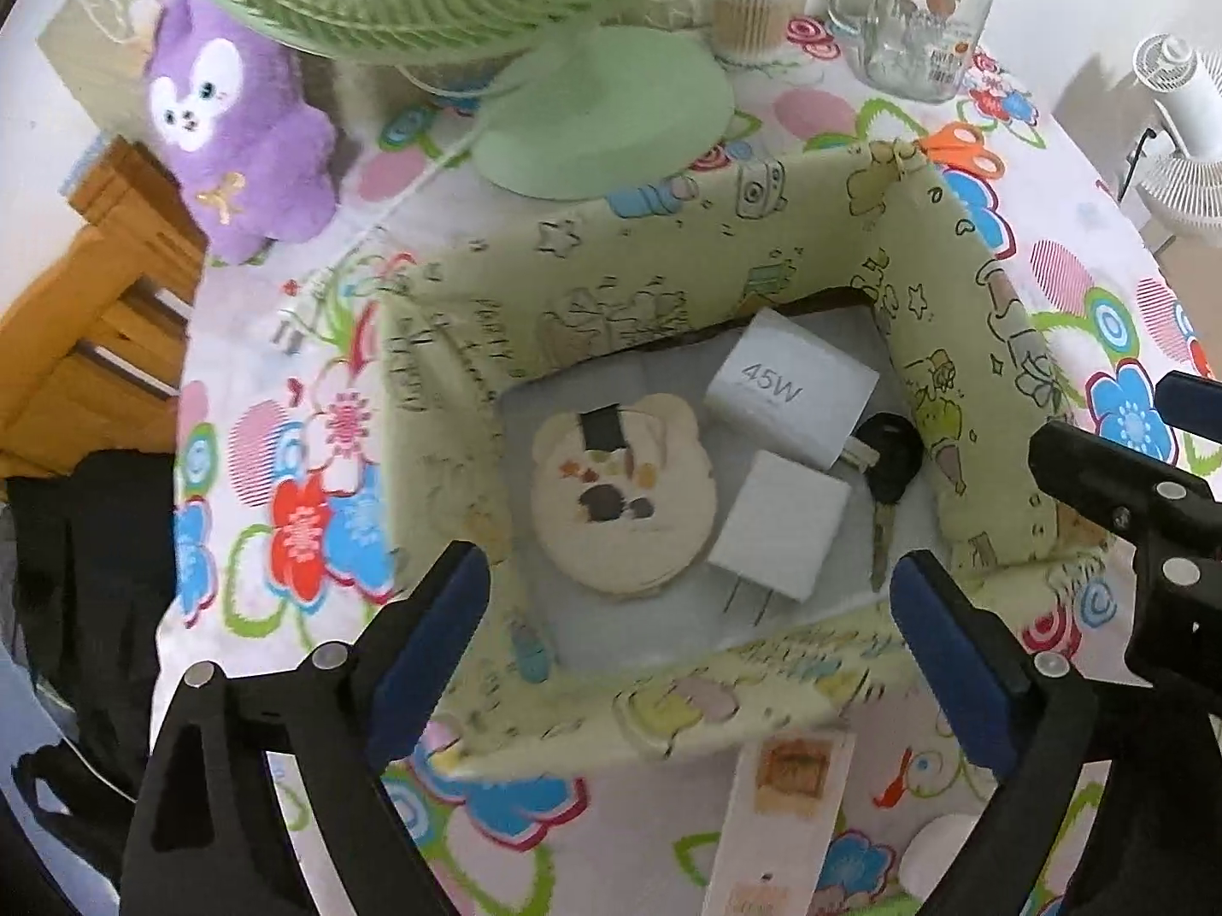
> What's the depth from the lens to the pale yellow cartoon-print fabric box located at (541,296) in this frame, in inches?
Maybe 6.7 in.
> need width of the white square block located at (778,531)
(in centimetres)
It measures about 3.8 cm.
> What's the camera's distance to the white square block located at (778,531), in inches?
It's roughly 7.1 in from the lens.
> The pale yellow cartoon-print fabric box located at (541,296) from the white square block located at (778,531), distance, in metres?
About 0.116 m apart.
